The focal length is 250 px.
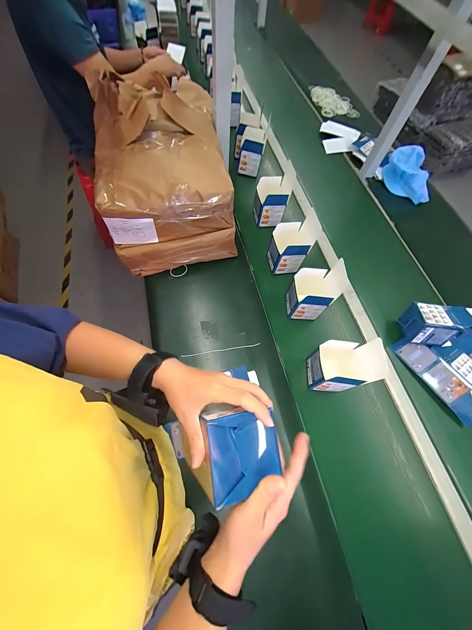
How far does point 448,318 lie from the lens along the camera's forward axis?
0.600 metres

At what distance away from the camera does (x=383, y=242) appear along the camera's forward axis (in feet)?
3.509

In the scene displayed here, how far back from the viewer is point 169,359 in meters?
0.331

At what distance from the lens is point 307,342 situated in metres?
0.683

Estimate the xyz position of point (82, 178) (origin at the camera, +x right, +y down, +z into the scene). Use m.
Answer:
(-0.759, -0.675, 1.211)

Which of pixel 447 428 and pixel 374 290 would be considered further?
pixel 374 290

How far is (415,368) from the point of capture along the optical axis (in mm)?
633

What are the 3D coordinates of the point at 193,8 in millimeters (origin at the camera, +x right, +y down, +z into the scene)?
(-189, -1354, 1083)

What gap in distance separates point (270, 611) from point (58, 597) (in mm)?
520

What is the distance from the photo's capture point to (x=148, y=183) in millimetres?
559

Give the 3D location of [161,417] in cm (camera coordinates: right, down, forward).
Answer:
(-9.5, 13.1, 31.3)

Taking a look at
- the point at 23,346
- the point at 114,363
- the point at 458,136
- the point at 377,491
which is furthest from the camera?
the point at 458,136

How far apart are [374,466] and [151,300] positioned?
2.328 feet

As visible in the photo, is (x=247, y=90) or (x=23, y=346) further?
(x=247, y=90)

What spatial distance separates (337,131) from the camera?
1.022m

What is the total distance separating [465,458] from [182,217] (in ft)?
3.898

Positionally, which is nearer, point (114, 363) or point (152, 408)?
point (152, 408)

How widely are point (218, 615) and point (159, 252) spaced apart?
0.629m

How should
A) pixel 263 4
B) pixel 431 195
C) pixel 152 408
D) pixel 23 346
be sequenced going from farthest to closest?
pixel 263 4, pixel 431 195, pixel 152 408, pixel 23 346

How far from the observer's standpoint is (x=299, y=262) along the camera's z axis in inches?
27.22

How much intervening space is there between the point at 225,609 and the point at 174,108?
0.930 meters

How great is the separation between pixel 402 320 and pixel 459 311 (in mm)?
128

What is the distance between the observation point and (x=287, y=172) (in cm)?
73.6
